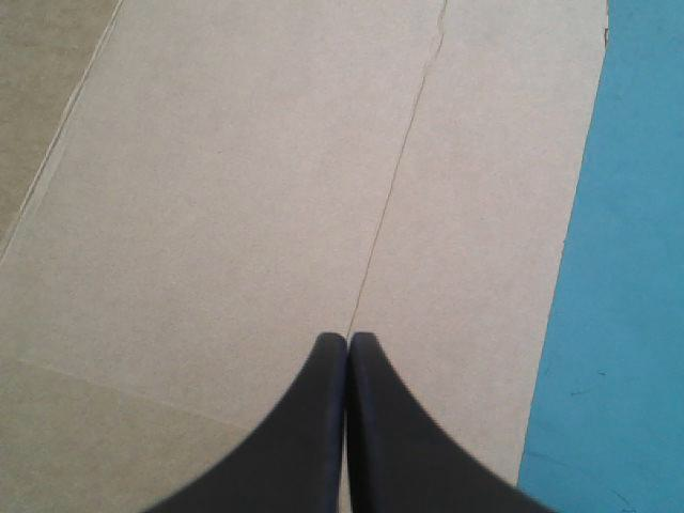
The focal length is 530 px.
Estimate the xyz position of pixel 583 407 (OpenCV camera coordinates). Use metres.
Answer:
(0.123, 0.090, 0.271)

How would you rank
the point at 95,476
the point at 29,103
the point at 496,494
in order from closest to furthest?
the point at 496,494 → the point at 95,476 → the point at 29,103

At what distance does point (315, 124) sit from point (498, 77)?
0.371 ft

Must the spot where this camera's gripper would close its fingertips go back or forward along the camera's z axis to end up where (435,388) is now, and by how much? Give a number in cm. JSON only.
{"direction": "forward", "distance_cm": 15.0}

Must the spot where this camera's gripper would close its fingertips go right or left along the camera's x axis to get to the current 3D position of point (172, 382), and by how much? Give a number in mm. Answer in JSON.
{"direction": "left", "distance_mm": 87}

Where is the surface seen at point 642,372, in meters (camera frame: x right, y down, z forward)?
(0.156, 0.073, 0.276)

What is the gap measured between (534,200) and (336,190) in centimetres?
11.2

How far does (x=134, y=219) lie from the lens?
0.293 metres

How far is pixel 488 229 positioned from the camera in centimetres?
29.4

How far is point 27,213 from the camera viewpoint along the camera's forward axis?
0.293 metres

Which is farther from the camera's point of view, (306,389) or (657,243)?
(657,243)

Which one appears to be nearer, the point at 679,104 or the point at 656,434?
the point at 656,434

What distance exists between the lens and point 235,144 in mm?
305

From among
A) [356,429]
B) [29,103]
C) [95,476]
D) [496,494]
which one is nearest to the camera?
[496,494]

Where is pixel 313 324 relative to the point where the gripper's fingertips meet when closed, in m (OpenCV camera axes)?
(-0.016, 0.017, 0.158)

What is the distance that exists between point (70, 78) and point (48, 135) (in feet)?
0.122

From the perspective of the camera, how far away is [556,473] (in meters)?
0.264

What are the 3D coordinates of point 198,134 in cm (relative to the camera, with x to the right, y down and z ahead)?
(-8.2, -5.7, 30.7)

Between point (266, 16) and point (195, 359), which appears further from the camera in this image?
point (266, 16)

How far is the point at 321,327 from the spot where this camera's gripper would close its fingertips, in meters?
0.159

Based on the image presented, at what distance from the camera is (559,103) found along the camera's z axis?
0.313 m

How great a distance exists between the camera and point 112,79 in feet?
1.031

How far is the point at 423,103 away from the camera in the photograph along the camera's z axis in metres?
0.314

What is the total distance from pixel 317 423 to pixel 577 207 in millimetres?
259

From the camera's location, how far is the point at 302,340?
27.8 cm

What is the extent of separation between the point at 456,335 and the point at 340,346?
184mm

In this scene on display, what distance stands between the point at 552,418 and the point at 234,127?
23.3cm
